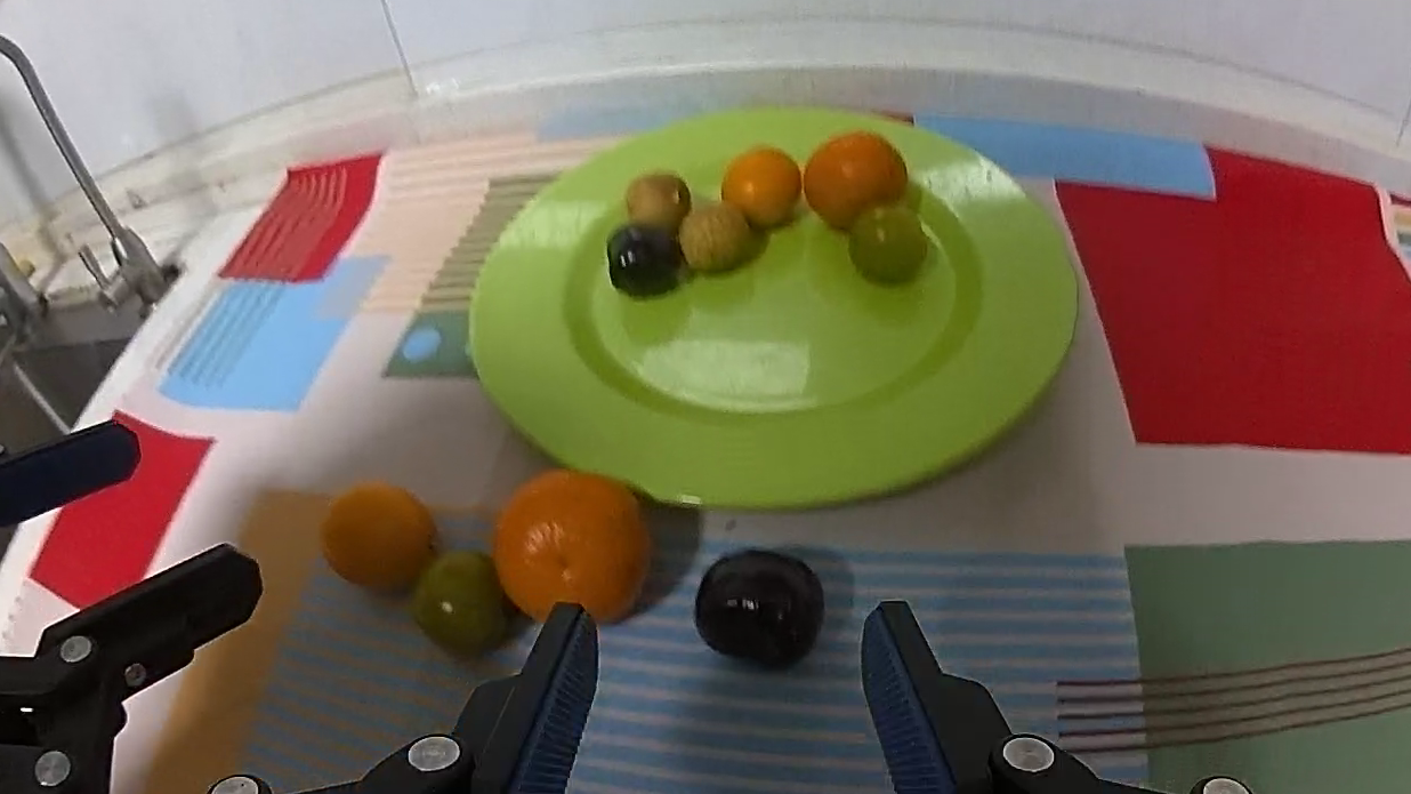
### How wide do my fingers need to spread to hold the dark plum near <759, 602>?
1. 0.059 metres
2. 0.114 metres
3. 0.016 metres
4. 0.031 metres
4

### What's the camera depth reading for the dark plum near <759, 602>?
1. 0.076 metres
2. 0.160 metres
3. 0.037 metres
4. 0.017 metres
2

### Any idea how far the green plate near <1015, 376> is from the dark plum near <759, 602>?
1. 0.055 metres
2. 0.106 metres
2

